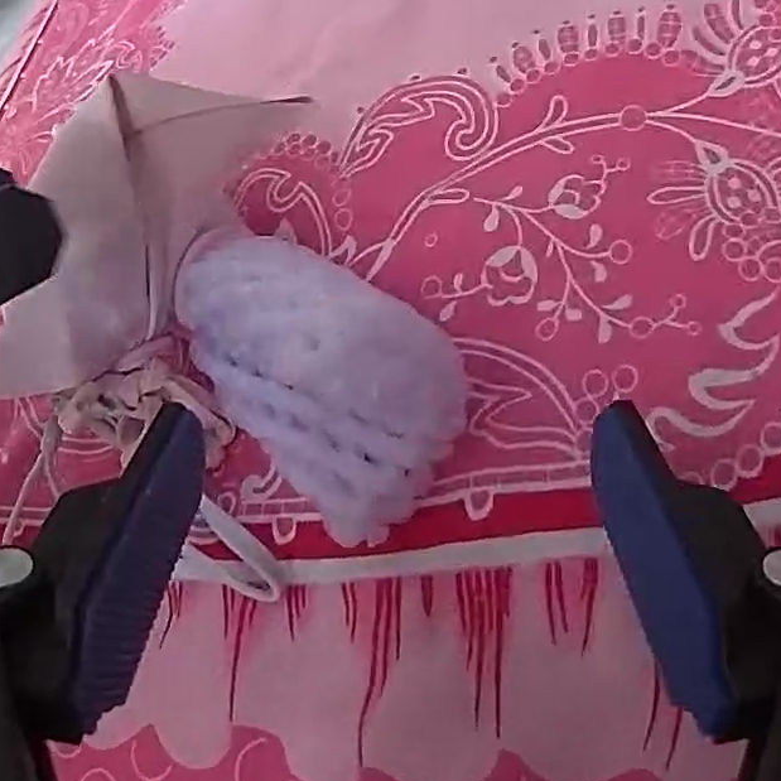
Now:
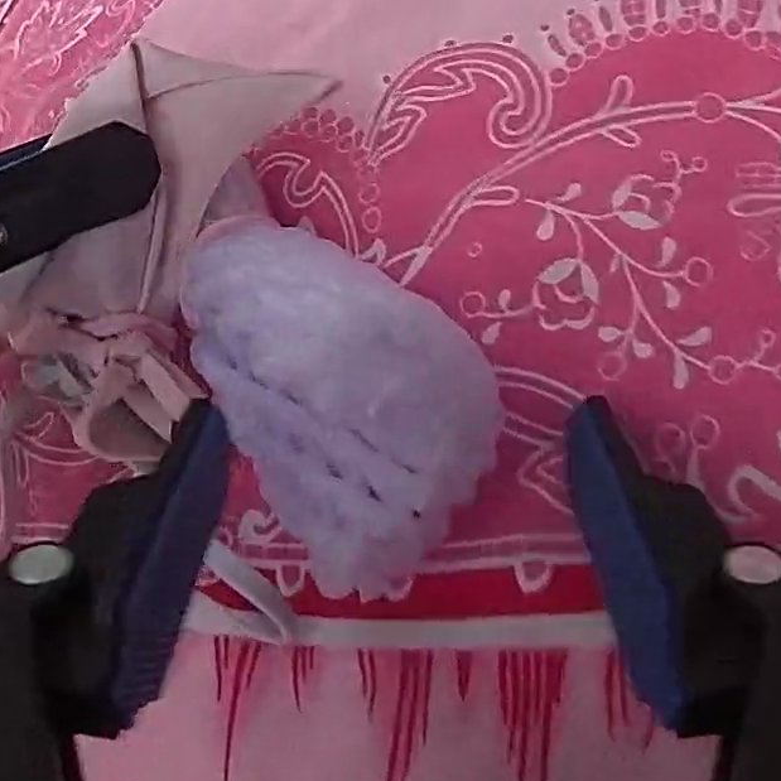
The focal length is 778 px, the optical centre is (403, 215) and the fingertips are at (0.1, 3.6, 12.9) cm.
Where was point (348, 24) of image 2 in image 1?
[328, 67]
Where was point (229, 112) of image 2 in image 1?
[213, 140]
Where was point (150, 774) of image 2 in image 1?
[164, 711]
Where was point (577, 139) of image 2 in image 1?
[519, 150]
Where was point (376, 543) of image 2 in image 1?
[378, 498]
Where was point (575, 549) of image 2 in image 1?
[514, 480]
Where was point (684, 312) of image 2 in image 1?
[609, 284]
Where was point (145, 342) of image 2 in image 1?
[153, 345]
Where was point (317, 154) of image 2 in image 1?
[297, 169]
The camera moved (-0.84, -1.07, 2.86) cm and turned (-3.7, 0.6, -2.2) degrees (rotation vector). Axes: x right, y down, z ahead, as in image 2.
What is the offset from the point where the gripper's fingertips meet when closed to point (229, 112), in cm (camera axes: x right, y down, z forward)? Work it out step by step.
In image 1: (213, 140)
Lens distortion: small
With the camera's turn undone = (213, 140) rotated by (3.7, -0.6, 2.2) degrees = (207, 81)
Shift in y = 81 - 112 = -31 px
Pixels from centre = 81 - 215 = -134 px
Depth = (focal length · move down - pixels from centre · move ahead) / shift = (778 · (-1.07) - (-134) · 2.86) / (-31) = (-832.46 - (-383.24)) / (-31) = -449.22 / (-31) = 14.5 cm
Right of the camera = (x - centre x) · depth / focal length = (229 - 403) · 14.5 / 778 = -3.2 cm
Down from the camera = (y - centre y) · depth / focal length = (112 - 215) · 14.5 / 778 = -1.9 cm
Offset = (right, down, depth) - fingertips = (-3.2, -1.9, 14.5) - (0.1, 3.6, 12.9) = (-3.3, -5.5, 1.6) cm
Between the fingers? no
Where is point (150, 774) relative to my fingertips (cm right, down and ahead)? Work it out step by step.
In image 1: (164, 711)
Lens distortion: too large to triangulate
Estimated depth ≈ 11.1 cm
Right of the camera ≈ -4.7 cm
Down from the camera ≈ 10.4 cm
Offset = (right, down, depth) - fingertips = (-4.7, 10.4, 11.1) - (0.1, 3.6, 12.9) = (-4.8, 6.8, -1.8) cm
Between the fingers? no
